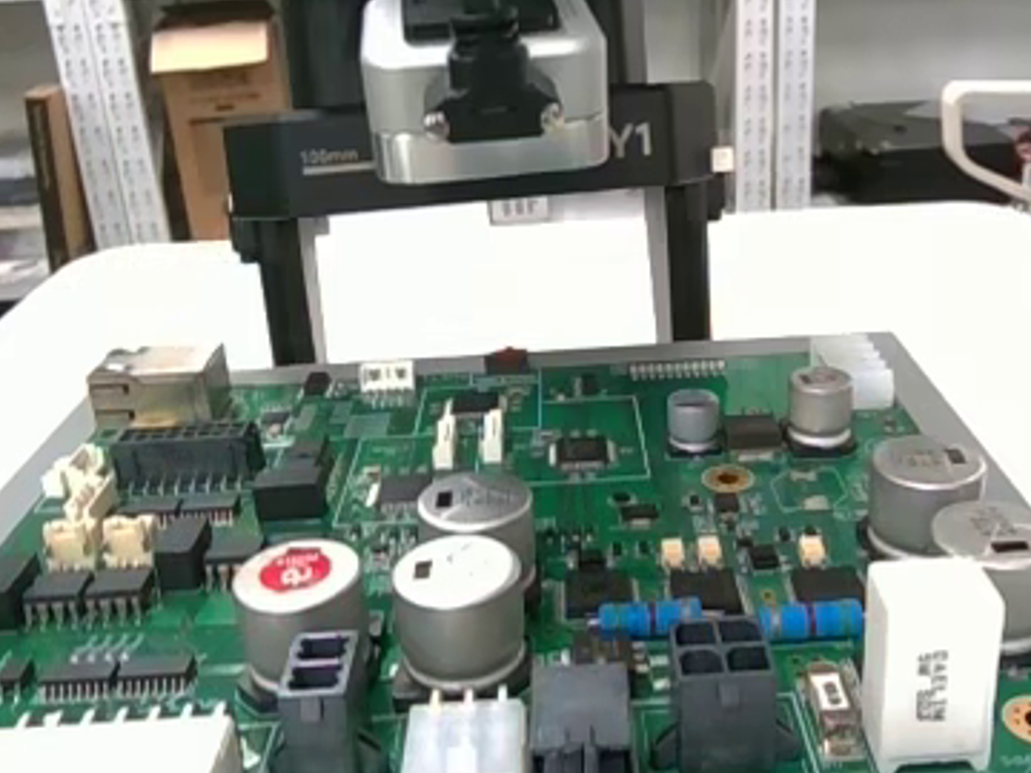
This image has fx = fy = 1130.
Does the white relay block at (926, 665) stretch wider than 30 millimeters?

no

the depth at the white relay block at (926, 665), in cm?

approximately 13.5 centimeters

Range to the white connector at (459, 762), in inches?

approximately 5.3 inches

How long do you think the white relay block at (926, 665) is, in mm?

approximately 26 millimeters

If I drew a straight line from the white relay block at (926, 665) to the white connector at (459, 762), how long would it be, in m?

approximately 0.057 meters

